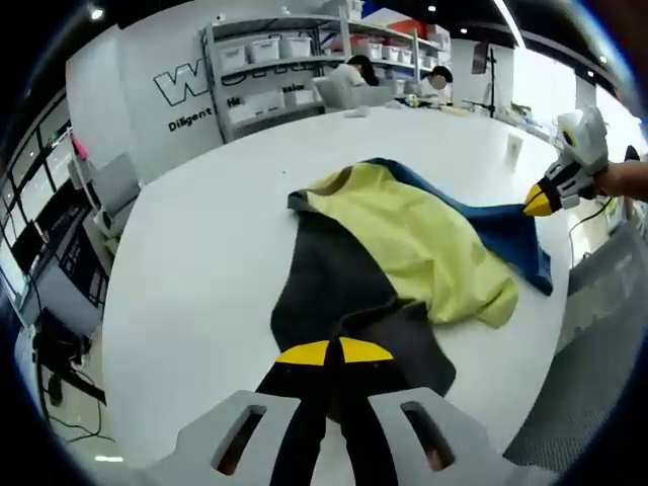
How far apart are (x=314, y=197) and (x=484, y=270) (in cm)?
26.7

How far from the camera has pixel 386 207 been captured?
0.323 meters

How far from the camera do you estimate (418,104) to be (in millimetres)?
1199

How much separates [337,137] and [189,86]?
7.467 feet

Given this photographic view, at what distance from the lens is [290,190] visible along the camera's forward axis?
16.14 inches

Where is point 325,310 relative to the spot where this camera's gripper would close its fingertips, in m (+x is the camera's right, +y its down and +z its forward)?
(0.000, 0.014, 0.075)

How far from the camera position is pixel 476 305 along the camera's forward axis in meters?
0.167

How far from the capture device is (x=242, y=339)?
19.7 centimetres

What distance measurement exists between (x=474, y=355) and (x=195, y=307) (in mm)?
323

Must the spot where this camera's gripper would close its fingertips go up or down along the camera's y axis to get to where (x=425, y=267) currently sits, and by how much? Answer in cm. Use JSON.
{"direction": "up", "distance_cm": 2.6}

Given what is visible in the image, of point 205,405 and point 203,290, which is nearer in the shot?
point 205,405

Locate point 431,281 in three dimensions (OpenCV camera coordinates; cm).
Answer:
(9.9, 3.7, 18.5)

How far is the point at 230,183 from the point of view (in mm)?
483

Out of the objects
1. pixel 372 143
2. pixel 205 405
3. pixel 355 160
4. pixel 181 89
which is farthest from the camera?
pixel 181 89

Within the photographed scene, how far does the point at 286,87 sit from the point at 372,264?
294.6 centimetres

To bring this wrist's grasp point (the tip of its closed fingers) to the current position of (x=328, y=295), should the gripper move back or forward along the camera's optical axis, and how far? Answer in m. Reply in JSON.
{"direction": "forward", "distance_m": 0.085}

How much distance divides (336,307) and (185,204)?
0.467 metres

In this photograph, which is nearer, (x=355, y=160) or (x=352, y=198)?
(x=352, y=198)

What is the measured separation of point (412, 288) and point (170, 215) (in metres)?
0.530

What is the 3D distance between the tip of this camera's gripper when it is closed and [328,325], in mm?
67

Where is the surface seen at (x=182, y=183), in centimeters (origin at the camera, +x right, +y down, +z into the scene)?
(-47.2, -19.1, 56.5)

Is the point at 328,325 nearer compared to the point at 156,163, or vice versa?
the point at 328,325

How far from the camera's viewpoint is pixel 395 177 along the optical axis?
0.354m

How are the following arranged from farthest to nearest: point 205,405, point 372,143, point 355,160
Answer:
point 372,143 → point 355,160 → point 205,405

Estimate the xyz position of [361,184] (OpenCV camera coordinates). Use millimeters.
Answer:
(60, -102, 368)

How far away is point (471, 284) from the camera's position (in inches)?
6.96

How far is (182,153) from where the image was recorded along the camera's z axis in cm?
190.1
